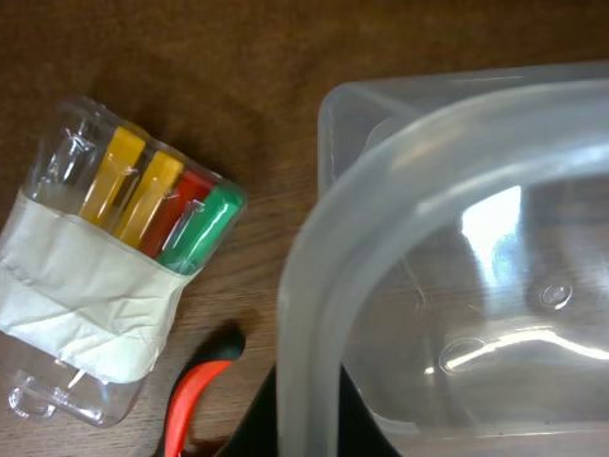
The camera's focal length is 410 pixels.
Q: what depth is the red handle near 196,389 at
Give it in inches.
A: 7 inches.
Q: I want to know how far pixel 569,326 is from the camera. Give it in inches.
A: 7 inches.
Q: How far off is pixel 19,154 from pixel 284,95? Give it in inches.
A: 4 inches.
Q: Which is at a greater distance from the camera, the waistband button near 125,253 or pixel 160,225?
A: Not visible.
